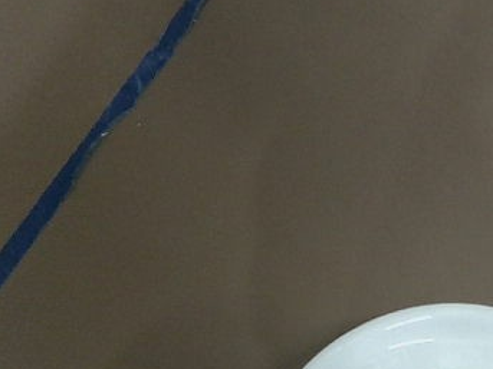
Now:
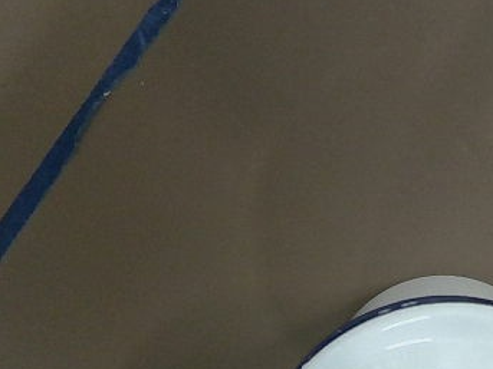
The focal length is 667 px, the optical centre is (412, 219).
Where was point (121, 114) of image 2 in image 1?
[117, 153]
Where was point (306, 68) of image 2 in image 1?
[296, 111]
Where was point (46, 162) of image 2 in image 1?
[44, 199]
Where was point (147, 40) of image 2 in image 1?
[143, 84]
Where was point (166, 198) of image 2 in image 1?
[159, 234]
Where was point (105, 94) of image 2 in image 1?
[102, 134]
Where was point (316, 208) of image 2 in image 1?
[304, 244]
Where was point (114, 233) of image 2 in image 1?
[108, 267]
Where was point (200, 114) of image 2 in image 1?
[194, 153]
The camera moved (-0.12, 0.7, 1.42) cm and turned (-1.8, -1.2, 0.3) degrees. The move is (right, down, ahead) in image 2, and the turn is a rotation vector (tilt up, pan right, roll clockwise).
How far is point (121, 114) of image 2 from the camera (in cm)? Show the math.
Match in image 1: (117, 153)
Lens distortion: small
Corrected for the turn = (117, 153) rotated by (1.8, 1.2, -0.3) degrees = (132, 134)
Shift in y = 134 - 114 = 20 px
Pixels from centre = 134 - 219 = -85 px
Depth = (focal length * move down - pixels from centre * move ahead) / shift = (667 * 0.7 - (-85) * 1.42) / 20 = (466.9 - (-120.7)) / 20 = 587.6 / 20 = 29.4 cm
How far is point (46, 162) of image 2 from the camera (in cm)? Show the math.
Match in image 1: (44, 199)
Lens distortion: small
Corrected for the turn = (44, 199) rotated by (1.8, 1.2, -0.3) degrees = (61, 180)
Shift in y = 180 - 162 = 18 px
Pixels from centre = 180 - 219 = -39 px
Depth = (focal length * move down - pixels from centre * move ahead) / shift = (667 * 0.7 - (-39) * 1.42) / 18 = (466.9 - (-55.38)) / 18 = 522.28 / 18 = 29.0 cm
